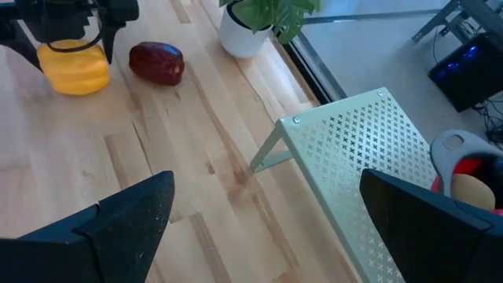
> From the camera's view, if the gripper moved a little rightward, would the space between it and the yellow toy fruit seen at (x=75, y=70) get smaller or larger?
Larger
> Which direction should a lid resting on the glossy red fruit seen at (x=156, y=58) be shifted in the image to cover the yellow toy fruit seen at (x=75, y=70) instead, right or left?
Left
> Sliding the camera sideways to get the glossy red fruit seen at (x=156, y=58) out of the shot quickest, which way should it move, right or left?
Right
